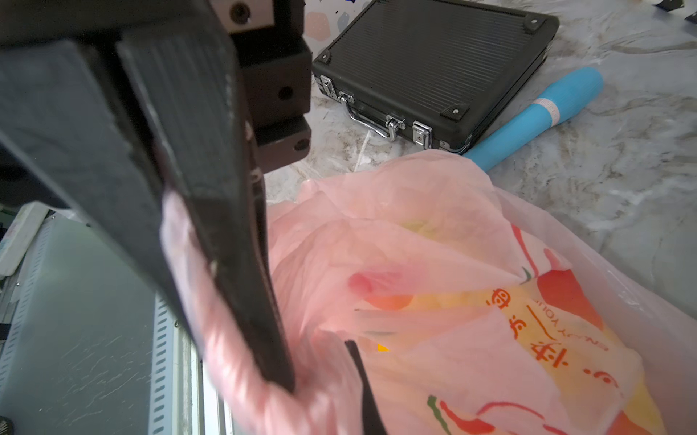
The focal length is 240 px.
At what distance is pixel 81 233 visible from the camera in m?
0.549

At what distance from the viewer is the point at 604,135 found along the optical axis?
0.289m

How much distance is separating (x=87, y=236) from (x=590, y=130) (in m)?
0.909

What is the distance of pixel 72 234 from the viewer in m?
0.562

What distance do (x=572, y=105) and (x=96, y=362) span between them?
2.480 ft

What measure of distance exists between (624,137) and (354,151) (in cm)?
32.9

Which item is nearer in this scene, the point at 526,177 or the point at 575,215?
the point at 575,215

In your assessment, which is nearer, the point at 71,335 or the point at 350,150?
the point at 350,150

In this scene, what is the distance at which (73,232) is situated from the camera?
56.4 cm

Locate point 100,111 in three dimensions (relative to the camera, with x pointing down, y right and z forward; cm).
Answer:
(-1.8, -4.6, 4.6)

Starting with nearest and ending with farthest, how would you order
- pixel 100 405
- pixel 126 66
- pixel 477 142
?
pixel 126 66 → pixel 477 142 → pixel 100 405

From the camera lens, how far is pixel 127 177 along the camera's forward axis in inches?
1.86

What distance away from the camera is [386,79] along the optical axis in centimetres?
35.4

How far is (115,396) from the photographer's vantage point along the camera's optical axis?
0.359 m

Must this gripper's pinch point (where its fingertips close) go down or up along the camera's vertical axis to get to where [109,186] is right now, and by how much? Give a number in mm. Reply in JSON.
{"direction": "up", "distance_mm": 56}

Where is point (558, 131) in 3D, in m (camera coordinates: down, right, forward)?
(-0.100, 0.272, 0.307)

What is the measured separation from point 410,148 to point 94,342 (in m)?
0.601

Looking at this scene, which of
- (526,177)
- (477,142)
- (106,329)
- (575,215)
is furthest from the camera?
(106,329)

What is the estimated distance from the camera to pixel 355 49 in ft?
1.327

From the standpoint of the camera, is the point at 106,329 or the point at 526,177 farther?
the point at 106,329

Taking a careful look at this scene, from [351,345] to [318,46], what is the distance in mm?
625

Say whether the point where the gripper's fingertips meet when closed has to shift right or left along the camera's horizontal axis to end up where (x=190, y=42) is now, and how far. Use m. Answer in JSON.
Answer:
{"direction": "left", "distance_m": 0.031}

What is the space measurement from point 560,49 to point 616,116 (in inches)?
5.13

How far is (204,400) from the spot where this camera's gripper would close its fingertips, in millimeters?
335

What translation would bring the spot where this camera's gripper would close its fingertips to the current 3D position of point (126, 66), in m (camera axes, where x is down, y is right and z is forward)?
(-0.078, -0.043, -0.048)

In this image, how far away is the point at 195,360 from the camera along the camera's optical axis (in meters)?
0.341

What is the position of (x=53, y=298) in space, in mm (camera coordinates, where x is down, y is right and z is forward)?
(157, -585, 492)
